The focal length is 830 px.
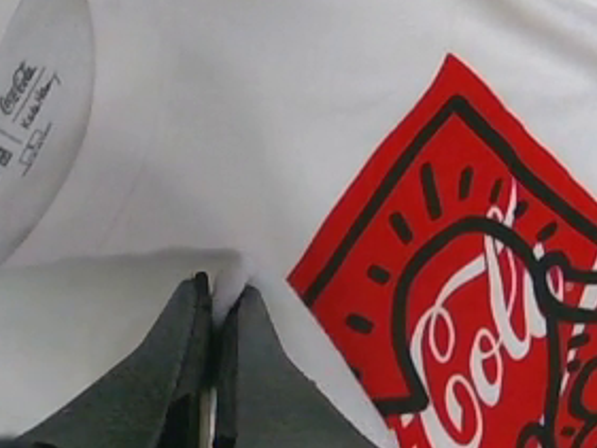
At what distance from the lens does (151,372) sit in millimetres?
100

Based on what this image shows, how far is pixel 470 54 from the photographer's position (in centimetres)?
33.6

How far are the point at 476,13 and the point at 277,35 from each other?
0.089 metres

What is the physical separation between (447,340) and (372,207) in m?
0.079

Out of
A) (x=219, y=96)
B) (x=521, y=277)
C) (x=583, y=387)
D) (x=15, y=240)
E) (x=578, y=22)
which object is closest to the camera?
(x=15, y=240)

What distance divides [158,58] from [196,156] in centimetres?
3.7

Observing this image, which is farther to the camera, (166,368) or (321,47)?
(321,47)

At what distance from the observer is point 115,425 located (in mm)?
84

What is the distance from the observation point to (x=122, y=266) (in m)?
0.286

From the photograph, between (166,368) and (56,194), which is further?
(56,194)

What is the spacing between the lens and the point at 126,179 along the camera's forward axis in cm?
28.1

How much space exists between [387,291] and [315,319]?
0.035 metres

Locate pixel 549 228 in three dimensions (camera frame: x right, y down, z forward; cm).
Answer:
(11.4, 0.2, 38.4)

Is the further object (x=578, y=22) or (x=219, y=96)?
(x=578, y=22)

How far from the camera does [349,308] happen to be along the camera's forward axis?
1.114 ft

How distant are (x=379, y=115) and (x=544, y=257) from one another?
0.119m

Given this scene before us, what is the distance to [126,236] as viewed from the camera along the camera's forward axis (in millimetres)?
285

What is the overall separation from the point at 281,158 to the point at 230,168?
0.067 feet

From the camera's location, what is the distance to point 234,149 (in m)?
0.297

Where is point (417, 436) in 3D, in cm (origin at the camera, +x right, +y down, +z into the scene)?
(5.2, 9.4, 37.4)

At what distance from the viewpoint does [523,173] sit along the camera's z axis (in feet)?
1.200

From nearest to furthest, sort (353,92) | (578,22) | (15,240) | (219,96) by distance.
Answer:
(15,240) → (219,96) → (353,92) → (578,22)

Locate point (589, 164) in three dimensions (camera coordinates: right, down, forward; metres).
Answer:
(0.132, -0.027, 0.384)
